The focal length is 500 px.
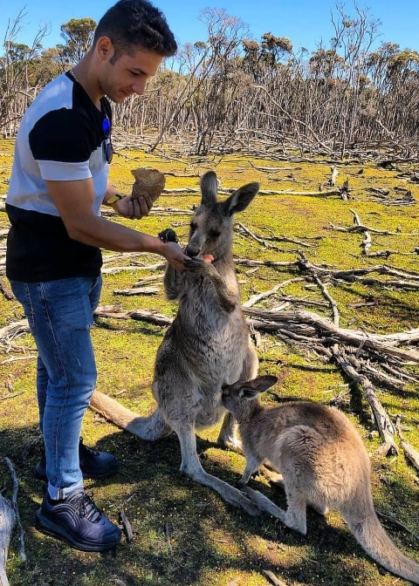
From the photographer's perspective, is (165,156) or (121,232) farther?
(165,156)

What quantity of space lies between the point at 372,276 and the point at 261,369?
2311 mm

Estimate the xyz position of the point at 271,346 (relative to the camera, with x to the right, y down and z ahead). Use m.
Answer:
(0.50, 0.43, 4.01)

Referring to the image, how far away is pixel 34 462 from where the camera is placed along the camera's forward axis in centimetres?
256

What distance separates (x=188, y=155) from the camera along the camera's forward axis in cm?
1622

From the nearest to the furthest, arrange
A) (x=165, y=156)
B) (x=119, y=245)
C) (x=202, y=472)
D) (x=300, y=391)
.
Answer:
(x=119, y=245) → (x=202, y=472) → (x=300, y=391) → (x=165, y=156)

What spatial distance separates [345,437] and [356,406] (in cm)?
106

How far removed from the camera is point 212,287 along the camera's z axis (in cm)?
276

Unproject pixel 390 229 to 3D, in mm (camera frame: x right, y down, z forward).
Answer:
(2810, -981, 7709)

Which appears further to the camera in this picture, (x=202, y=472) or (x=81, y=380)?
(x=202, y=472)

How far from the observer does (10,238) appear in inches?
73.7

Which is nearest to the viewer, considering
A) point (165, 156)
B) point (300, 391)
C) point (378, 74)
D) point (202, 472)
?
point (202, 472)

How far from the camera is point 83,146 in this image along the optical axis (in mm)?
1586

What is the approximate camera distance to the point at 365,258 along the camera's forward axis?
6211 millimetres

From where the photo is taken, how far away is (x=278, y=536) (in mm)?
2160

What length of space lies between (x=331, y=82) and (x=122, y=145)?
1139 centimetres

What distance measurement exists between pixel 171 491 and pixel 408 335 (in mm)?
2399

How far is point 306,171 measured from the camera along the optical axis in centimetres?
1398

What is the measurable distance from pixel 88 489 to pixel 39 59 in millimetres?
28579

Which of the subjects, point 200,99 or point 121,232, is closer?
point 121,232

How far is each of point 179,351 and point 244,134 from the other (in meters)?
19.4

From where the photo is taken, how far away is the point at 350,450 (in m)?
2.17

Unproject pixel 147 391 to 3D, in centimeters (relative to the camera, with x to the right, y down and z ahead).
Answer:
(-42, 68, 342)
